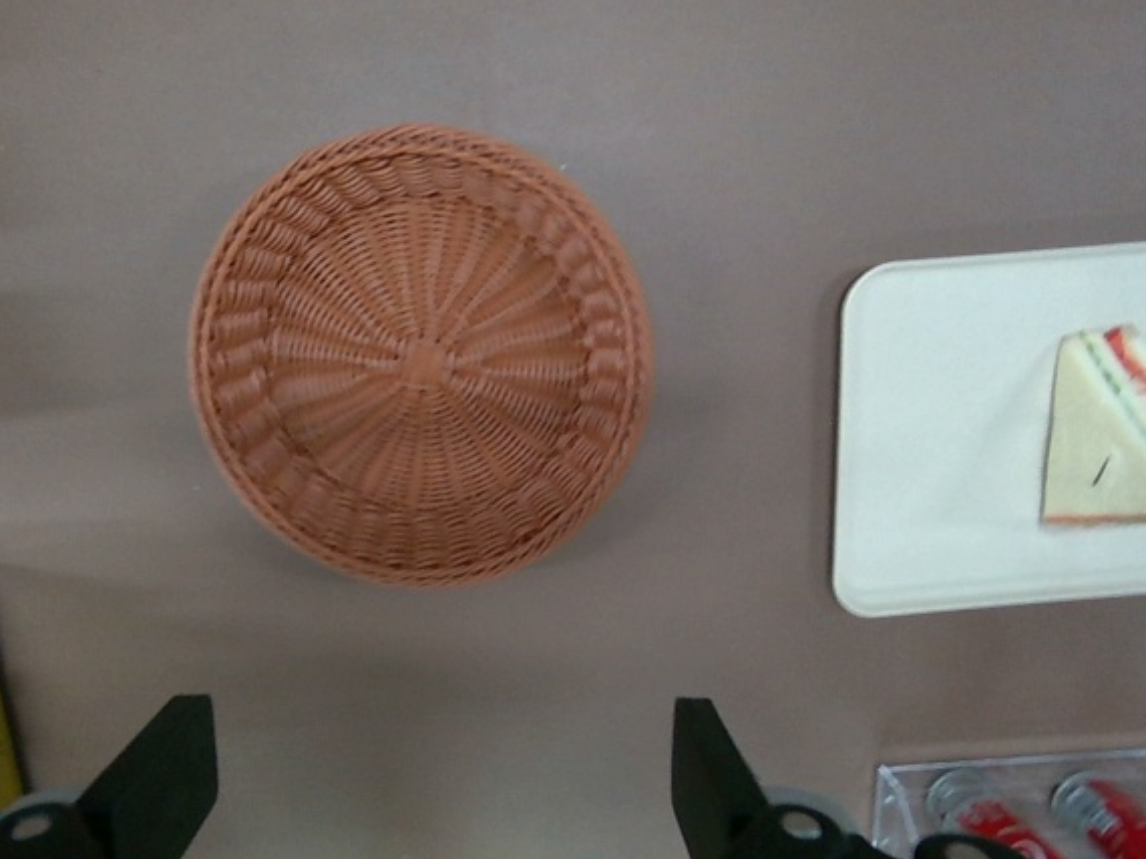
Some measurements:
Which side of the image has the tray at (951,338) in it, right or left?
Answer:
right
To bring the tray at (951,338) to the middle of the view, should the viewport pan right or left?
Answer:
right
